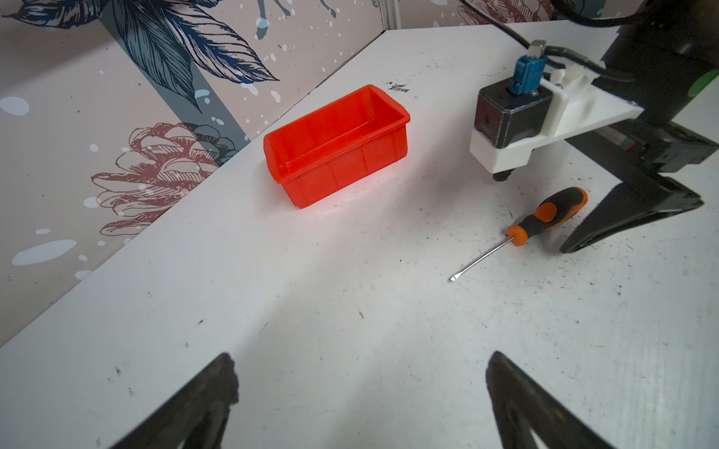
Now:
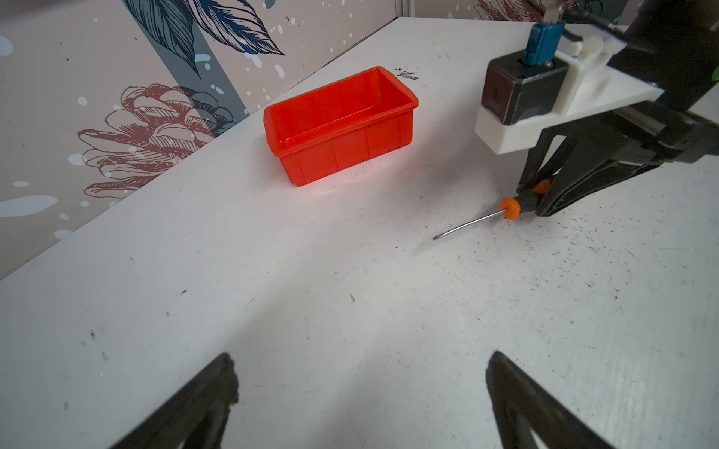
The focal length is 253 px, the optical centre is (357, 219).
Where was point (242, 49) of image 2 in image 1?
[238, 81]
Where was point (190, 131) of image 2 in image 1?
[195, 164]
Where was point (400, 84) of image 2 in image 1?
[391, 100]
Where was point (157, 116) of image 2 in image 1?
[163, 153]
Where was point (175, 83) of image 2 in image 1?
[178, 120]
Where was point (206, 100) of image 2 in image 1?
[208, 132]
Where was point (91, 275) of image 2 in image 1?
[112, 312]
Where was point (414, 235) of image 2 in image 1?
[416, 247]
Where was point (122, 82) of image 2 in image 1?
[129, 125]
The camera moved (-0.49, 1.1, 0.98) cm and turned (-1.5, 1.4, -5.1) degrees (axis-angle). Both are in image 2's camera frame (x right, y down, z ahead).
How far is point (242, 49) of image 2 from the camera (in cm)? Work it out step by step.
In image 1: (238, 81)
Lens distortion: small, but non-square pixels can throw off triangulation
Estimated depth ≈ 50.7 cm
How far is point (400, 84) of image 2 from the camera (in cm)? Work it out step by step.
In image 1: (391, 100)
Lens distortion: small, but non-square pixels can throw off triangulation
Estimated depth ≈ 35.2 cm
